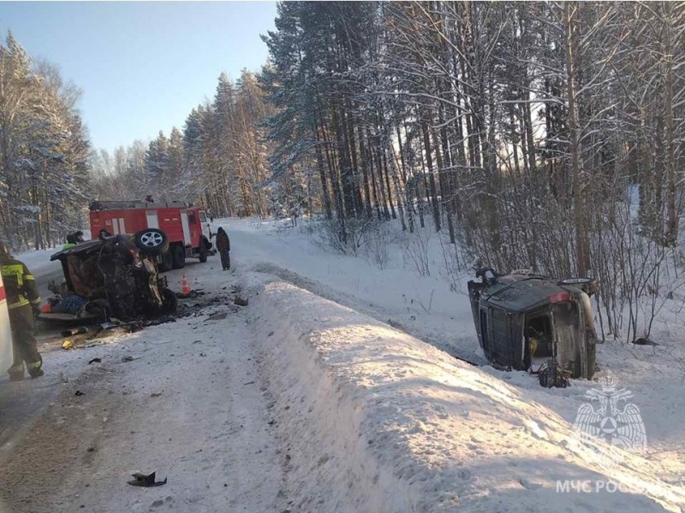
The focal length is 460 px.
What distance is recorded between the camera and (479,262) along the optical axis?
454 inches

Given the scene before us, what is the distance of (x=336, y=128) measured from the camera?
30.7 m

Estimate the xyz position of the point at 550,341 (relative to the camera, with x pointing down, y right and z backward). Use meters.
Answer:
(1.08, 2.62, -5.81)

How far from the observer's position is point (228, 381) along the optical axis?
224 inches

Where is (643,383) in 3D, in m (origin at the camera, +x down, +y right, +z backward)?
(1.61, 3.81, -5.82)

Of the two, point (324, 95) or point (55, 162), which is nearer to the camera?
point (324, 95)

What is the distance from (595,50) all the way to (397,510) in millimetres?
10507

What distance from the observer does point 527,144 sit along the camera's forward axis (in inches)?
464

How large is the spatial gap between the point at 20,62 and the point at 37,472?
134 ft

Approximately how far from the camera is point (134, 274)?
9.03 m

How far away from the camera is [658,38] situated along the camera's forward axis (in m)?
13.8

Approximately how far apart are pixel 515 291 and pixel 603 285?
3.57 meters

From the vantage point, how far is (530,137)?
11.8 metres

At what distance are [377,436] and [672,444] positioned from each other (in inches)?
118

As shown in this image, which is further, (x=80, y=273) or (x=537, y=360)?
(x=80, y=273)

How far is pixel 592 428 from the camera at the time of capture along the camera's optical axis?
14.3 feet

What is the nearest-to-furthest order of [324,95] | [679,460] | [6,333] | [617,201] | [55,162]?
[679,460]
[6,333]
[617,201]
[324,95]
[55,162]

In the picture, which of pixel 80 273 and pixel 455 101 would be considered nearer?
pixel 80 273

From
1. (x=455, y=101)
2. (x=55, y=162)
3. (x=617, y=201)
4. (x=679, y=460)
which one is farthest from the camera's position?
(x=55, y=162)

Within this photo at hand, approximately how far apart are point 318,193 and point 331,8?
1760 cm

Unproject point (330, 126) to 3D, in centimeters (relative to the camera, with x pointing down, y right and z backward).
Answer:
(-873, -77, -3080)

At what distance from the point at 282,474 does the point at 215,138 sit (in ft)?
203

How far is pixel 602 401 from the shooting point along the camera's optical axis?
201 inches
